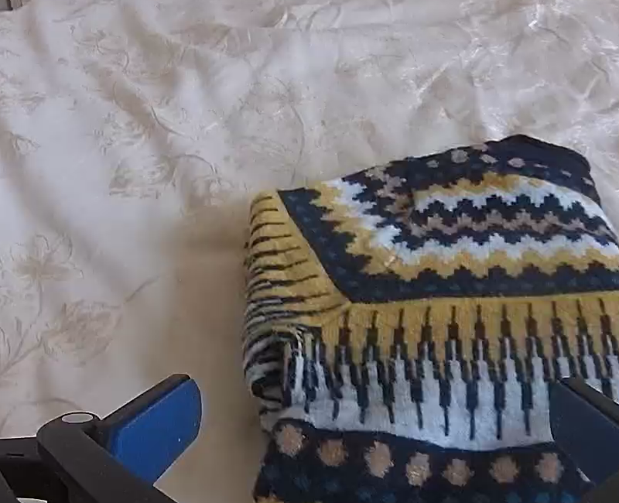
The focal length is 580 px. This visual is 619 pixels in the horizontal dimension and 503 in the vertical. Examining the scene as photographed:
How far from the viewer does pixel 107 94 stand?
520mm

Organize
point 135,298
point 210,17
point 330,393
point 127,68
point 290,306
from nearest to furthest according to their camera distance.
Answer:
point 330,393
point 290,306
point 135,298
point 127,68
point 210,17

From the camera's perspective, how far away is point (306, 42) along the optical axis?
0.566 meters

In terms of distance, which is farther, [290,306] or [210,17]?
[210,17]

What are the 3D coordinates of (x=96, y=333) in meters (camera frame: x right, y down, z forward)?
(-0.119, 0.045, 0.304)

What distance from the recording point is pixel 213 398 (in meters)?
0.273

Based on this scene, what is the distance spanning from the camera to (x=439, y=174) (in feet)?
1.147

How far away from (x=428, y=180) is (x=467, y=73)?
0.816 ft

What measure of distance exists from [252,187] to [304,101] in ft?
0.433

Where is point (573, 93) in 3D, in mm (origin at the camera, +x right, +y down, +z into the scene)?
(258, -158, 513)

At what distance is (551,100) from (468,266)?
305 mm

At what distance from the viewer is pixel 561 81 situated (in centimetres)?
53.1

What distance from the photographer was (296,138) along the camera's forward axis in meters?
0.458

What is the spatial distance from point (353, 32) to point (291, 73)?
0.360 feet

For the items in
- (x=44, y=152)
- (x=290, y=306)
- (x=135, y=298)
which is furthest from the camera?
(x=44, y=152)

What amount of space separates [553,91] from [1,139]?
0.520 m

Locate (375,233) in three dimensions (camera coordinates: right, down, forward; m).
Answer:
(0.035, -0.010, 0.310)

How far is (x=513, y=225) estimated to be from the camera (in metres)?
0.306

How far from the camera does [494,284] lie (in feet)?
0.892

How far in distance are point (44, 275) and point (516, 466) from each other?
0.292 metres

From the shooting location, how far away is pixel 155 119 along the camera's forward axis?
467 mm

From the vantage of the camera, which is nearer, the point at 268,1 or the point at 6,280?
the point at 6,280

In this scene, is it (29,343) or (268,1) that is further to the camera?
(268,1)
